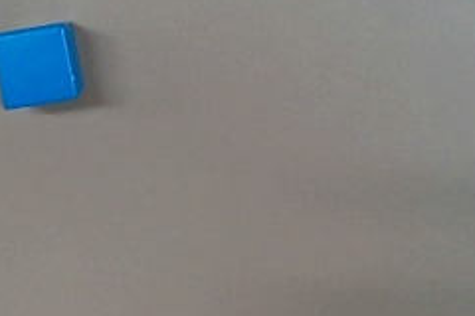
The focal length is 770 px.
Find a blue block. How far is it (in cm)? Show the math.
Pixel: (38, 68)
Opposite edges: (31, 28), (45, 108)
Size in pixels = √((45 - 31)² + (108 - 28)²) = 81 px
Physical size ≈ 5.1 cm
Distance from the camera = focal length · physical size / size in pixels = 770 · 5.1 / 81 = 48.5 cm
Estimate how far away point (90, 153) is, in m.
0.558
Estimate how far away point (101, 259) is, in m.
0.580
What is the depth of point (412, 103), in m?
0.549
